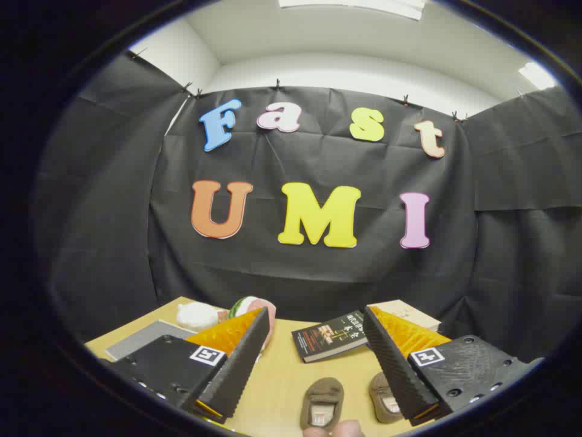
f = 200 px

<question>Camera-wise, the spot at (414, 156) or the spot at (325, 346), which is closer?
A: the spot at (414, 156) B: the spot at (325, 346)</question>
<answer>B</answer>
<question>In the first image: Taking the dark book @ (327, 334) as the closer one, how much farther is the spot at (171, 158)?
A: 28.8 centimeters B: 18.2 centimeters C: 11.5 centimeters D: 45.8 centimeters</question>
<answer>D</answer>
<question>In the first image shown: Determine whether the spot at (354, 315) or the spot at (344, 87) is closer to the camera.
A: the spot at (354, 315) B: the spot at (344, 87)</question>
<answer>A</answer>
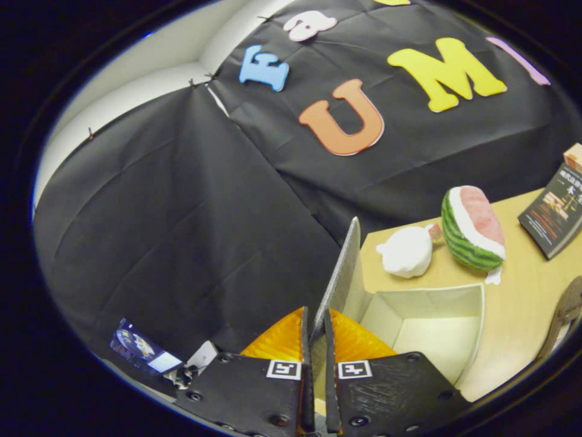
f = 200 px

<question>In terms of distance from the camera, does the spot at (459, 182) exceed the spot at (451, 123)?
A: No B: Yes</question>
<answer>B</answer>
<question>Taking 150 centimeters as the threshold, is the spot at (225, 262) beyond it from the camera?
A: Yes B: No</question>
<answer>B</answer>
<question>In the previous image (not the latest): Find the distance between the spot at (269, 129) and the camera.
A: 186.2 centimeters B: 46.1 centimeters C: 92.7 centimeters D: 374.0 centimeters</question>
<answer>C</answer>
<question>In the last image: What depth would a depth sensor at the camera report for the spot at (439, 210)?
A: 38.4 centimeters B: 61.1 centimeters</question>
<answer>B</answer>
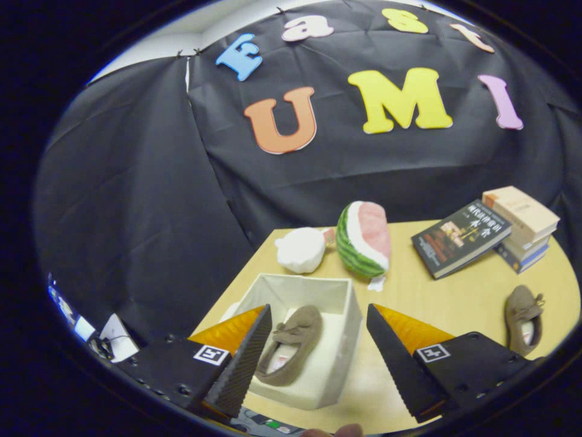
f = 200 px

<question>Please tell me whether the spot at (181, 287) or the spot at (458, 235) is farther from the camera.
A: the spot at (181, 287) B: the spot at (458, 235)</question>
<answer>A</answer>
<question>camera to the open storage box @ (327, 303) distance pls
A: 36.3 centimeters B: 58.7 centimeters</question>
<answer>A</answer>
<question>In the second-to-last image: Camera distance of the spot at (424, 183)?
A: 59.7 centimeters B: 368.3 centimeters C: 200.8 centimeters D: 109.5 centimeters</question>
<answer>A</answer>
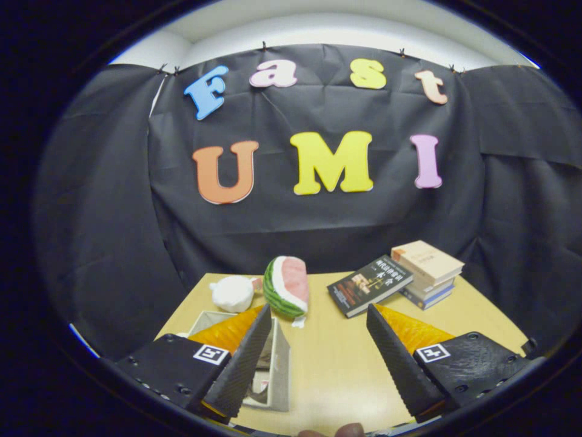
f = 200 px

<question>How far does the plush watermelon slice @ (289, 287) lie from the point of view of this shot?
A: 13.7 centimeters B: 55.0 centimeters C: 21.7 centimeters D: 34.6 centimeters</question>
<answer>B</answer>
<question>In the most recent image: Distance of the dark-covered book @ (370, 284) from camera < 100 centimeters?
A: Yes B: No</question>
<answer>A</answer>
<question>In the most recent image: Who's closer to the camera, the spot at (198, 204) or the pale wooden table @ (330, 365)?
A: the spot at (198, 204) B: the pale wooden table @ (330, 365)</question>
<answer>B</answer>
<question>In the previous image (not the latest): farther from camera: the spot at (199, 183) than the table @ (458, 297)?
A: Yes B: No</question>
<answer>A</answer>
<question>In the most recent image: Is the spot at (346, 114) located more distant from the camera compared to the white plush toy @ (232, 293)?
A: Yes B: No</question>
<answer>A</answer>
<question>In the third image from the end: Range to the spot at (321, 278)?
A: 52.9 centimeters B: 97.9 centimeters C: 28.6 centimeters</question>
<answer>B</answer>
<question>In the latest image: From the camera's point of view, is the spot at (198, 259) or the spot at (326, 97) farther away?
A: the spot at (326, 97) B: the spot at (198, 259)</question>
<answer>B</answer>
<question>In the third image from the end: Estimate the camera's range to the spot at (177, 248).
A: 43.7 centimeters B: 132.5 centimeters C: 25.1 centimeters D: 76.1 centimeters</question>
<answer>D</answer>
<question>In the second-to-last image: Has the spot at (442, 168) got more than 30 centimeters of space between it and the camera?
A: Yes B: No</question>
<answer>A</answer>
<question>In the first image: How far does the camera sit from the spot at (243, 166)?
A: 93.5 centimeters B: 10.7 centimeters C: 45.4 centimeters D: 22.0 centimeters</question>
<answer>A</answer>
